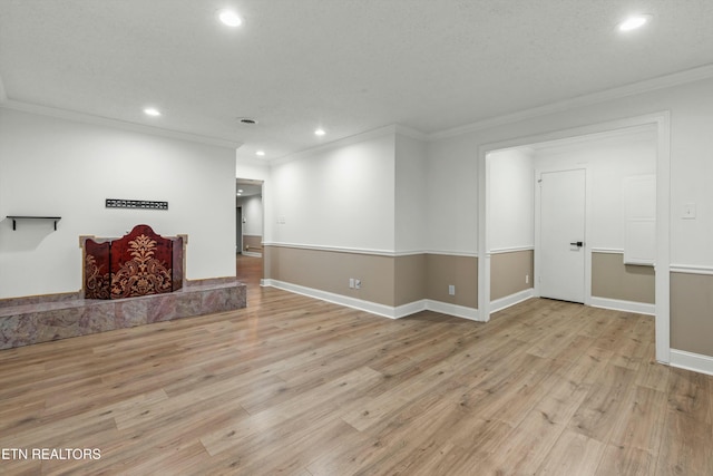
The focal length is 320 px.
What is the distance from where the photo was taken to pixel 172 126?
4461mm

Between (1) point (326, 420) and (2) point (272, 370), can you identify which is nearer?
(1) point (326, 420)

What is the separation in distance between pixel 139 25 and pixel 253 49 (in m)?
0.75

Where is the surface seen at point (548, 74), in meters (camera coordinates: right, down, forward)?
(1.71, -1.46, 2.86)

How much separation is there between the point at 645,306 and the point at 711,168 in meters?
2.63

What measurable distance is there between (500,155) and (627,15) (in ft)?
9.60

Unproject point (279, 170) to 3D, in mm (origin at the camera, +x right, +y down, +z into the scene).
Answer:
(-1538, -1350, 6367)

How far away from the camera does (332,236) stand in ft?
17.2

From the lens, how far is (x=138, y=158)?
4.45 m

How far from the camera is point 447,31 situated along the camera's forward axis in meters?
2.25

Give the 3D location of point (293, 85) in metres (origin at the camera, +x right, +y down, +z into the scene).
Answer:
(-0.62, -1.49, 3.13)

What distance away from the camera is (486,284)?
424 centimetres

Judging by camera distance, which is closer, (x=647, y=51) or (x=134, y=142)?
(x=647, y=51)

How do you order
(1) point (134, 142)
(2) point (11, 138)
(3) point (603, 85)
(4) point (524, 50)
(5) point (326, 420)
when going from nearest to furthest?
(5) point (326, 420) → (4) point (524, 50) → (3) point (603, 85) → (2) point (11, 138) → (1) point (134, 142)

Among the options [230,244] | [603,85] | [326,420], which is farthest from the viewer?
[230,244]

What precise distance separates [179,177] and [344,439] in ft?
14.5

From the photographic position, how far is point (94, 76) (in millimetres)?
2971

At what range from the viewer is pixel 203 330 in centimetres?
384

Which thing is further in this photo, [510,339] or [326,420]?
[510,339]

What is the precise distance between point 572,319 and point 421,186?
2733 millimetres

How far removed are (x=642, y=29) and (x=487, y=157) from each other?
6.77ft

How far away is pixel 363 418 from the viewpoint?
2.09 meters

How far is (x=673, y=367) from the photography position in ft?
9.37
